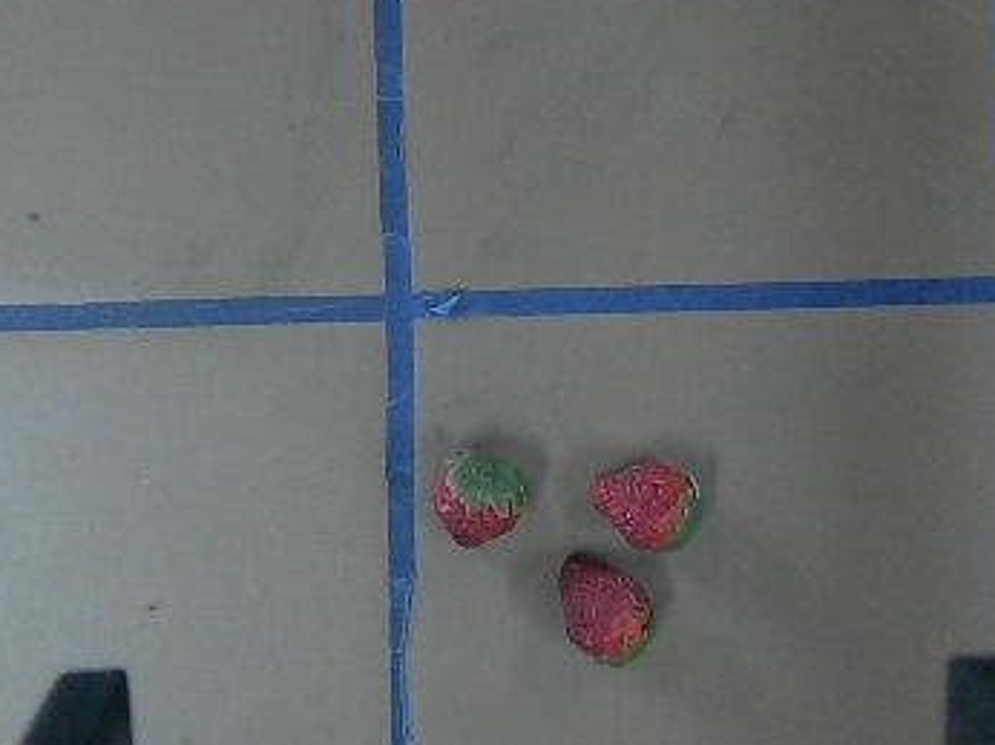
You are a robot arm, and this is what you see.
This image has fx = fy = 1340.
the strawberry located at (645, 499) side relative to gripper (left/right): Right.
the strawberry located at (645, 499) along-axis offset from the gripper tips: 30.4 centimetres.
